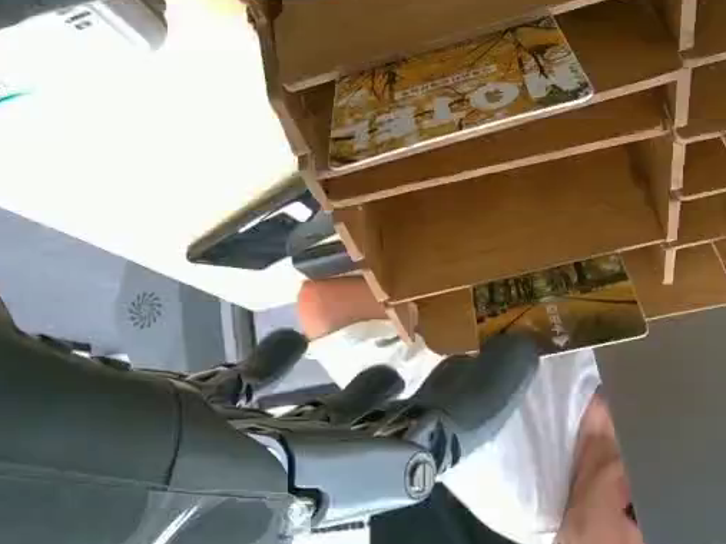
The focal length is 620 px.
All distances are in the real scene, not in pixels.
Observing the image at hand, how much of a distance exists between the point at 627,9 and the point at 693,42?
0.020m

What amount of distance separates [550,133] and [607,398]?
256 millimetres

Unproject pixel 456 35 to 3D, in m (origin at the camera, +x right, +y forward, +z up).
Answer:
(0.022, 0.148, 0.057)

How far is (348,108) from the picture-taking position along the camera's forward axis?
0.145 metres

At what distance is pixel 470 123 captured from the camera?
0.405 feet

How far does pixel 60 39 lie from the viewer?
0.217 meters

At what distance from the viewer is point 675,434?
1.192ft

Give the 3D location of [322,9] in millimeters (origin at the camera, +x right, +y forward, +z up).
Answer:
(-11, 162, 69)

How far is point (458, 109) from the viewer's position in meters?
0.129

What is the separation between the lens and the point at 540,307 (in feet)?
0.714

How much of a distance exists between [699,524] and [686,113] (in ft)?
0.887

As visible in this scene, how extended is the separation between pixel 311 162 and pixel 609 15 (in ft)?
0.303

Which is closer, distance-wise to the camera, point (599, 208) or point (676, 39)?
point (676, 39)

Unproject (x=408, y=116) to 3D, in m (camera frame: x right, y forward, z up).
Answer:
(0.010, 0.133, 0.034)

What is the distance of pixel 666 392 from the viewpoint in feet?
1.227

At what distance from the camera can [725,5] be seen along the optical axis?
0.516 ft

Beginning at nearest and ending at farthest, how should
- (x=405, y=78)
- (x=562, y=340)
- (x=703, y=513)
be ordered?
(x=405, y=78), (x=562, y=340), (x=703, y=513)

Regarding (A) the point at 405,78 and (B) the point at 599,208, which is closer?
(A) the point at 405,78

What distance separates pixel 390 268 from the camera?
0.241 metres

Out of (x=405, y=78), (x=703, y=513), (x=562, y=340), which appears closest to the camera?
(x=405, y=78)

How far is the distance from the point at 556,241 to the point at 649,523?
0.715 feet

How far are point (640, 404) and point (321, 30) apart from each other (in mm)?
316
